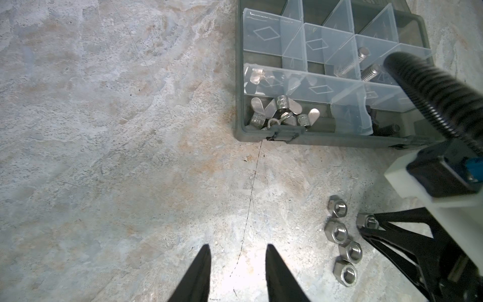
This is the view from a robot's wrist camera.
Prompt: In a top-to-bottom list of what's in the photo, would the silver screw at [371, 71] be placed after the leading nut at [366, 220]?
Response: No.

Prompt: If this image were split down the middle into two tiles, which tile would hold the silver screw at [371, 71], right or left?
Response: Right.

Prompt: Pushing the silver screw at [371, 71] leftward: does that bring it nearer the image centre?
Response: Yes.

